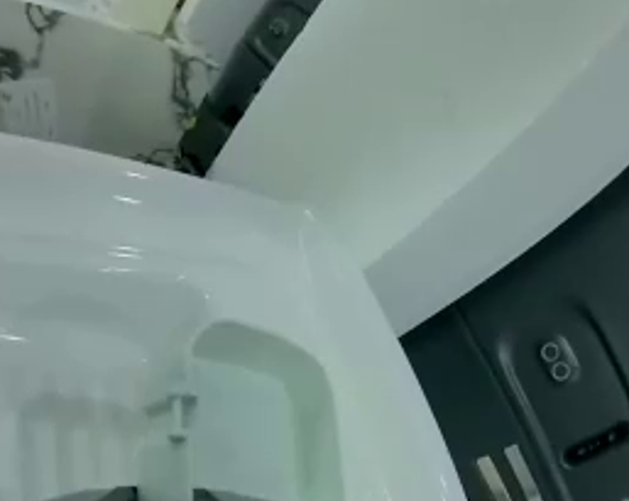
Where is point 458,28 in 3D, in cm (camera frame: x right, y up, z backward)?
(10.0, 14.2, -23.8)

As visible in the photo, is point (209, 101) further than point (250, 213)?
Yes

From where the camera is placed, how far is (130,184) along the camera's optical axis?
0.182m

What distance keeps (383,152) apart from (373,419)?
17.3 centimetres

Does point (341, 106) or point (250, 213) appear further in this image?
point (341, 106)

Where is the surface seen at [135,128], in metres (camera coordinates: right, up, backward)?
(-0.207, 0.159, -0.415)

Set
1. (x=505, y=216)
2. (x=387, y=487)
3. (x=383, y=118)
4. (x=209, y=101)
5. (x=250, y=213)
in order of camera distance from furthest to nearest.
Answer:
(x=209, y=101), (x=505, y=216), (x=383, y=118), (x=250, y=213), (x=387, y=487)

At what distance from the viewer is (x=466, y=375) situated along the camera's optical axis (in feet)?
1.614

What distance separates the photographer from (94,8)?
1.581 feet

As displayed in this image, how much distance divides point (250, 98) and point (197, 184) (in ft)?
2.230

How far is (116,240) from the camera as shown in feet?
0.528

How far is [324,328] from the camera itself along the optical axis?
216 millimetres

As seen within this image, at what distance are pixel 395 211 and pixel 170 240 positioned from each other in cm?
14.9

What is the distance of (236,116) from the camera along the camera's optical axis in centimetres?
84.9

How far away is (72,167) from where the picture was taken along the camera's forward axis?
0.521 feet

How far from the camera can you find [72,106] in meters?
0.346

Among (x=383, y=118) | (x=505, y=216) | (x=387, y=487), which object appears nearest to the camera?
(x=387, y=487)

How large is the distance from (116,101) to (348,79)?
260 mm

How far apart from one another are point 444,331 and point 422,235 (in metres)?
0.291

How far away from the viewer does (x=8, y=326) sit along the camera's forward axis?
0.381 feet

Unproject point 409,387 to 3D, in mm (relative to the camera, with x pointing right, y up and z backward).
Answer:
(60, -79, -221)

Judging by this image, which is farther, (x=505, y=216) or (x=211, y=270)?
(x=505, y=216)

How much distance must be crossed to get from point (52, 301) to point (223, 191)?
0.130 m
